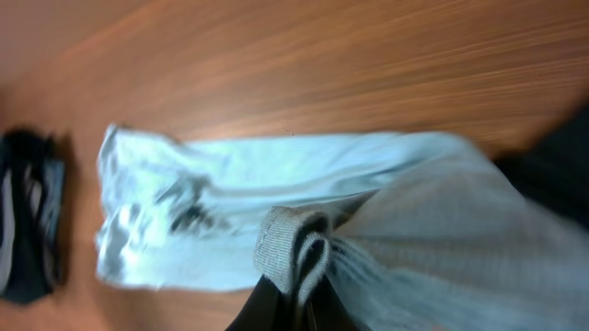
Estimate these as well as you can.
How far is point [523, 68] from me, looking through this camera? I need it in m. -> Its depth is about 0.24 m.
Distance of point [558, 259] from the lens? I need it in m. -> Roughly 0.21 m.
Okay, point [312, 293] versus point [314, 131]: which one's closer to the camera? -> The closer one is point [312, 293].
Is point [573, 219] farther from the camera than point [484, 19]? -> No.
What depth would a depth sensor at the camera report for point [464, 153]? I need it in m. -> The camera is 0.25 m from point [464, 153].
Roughly how far is point [484, 19] from point [573, 219] in the actual scene? I need it in m. -> Roughly 0.17 m in a straight line.
Estimate the distance that separates point [312, 293] and point [314, 131]. I need it in m. -> I get 0.26 m.
